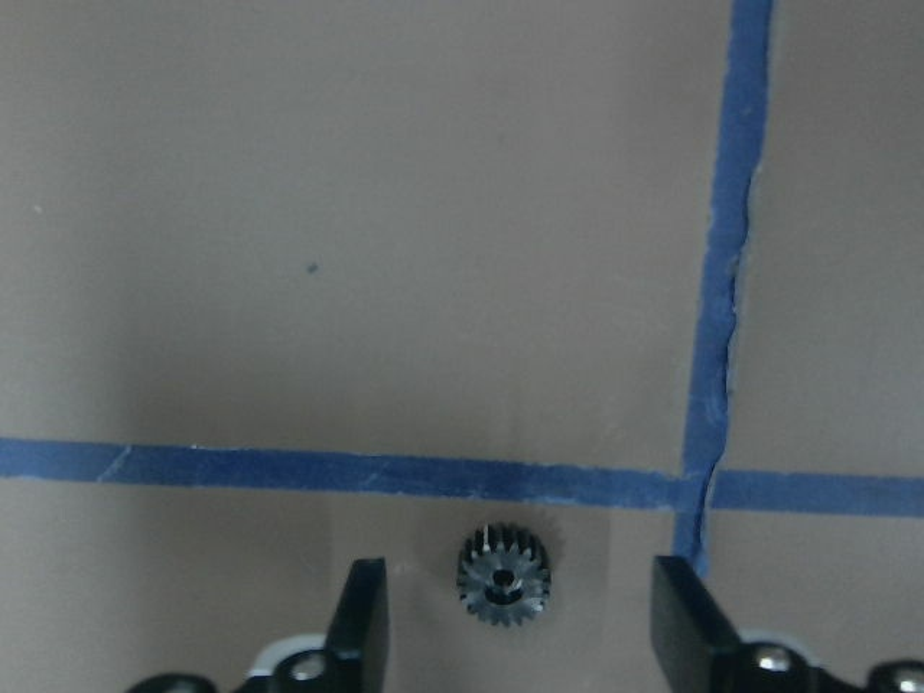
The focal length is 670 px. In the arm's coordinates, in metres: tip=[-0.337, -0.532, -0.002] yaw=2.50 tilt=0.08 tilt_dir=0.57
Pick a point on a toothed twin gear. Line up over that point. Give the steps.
Toothed twin gear: at (506, 578)
Spot straight below the gripper: (517, 588)
Error right in the picture ≈ -0.003 m
Error up in the picture ≈ 0.004 m
Picture right, in the arm's axes = (cos(yaw), sin(yaw)) = (cos(2.50), sin(2.50)) = (-0.801, 0.598)
Picture up, in the arm's axes = (-sin(yaw), cos(yaw)) = (-0.598, -0.801)
Move = error right × picture right + error up × picture up = -0.003 × (-0.801, 0.598) + 0.004 × (-0.598, -0.801) = (0.000, -0.005) m
New position = tip + move = (-0.337, -0.532) + (0.000, -0.005) = (-0.337, -0.537) m
Distance to move = √(0.000² + (-0.005)²) = 0.005 m
Lined up before moving (within 0.02 m)? 0.005 < 0.02, so yes
